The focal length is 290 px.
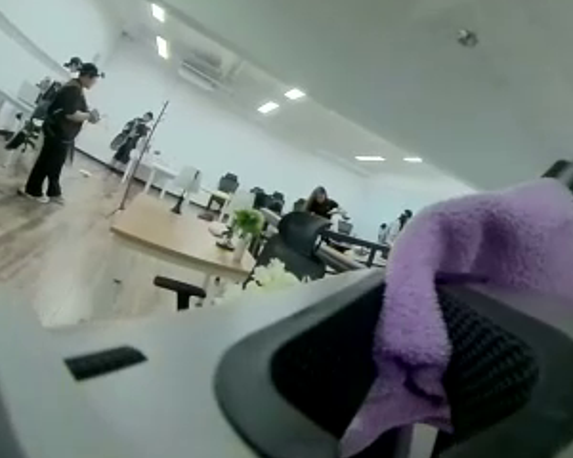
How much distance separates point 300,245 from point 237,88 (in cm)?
568.4

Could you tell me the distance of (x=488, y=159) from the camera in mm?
3175

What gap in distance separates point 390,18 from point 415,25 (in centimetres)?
32.6

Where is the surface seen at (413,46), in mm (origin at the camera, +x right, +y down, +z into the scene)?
(1241, -1910, 2427)

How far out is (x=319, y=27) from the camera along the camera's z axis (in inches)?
88.38

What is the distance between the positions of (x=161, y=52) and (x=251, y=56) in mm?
4481

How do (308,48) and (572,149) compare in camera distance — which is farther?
(572,149)

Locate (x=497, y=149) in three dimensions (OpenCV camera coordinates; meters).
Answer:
(2.823, -0.945, 3.116)

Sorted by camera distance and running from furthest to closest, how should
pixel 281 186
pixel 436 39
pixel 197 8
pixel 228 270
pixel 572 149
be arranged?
pixel 281 186
pixel 572 149
pixel 436 39
pixel 197 8
pixel 228 270

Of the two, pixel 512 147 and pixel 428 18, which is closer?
pixel 428 18

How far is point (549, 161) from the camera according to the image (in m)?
3.399

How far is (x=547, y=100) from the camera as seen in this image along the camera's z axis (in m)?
2.267

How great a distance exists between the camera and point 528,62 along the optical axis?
6.375 feet

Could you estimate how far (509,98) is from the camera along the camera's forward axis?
8.848ft

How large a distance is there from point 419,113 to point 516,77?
134.1 cm

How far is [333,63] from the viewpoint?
94.85 inches

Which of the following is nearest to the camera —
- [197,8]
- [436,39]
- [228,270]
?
[228,270]

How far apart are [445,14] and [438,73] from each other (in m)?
0.714

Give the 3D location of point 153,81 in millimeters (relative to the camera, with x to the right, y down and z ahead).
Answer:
(-3033, -2842, 5896)

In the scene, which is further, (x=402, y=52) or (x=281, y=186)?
(x=281, y=186)

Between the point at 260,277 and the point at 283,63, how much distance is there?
234.3 centimetres

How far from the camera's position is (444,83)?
2638mm

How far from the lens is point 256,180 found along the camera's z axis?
6.641 meters
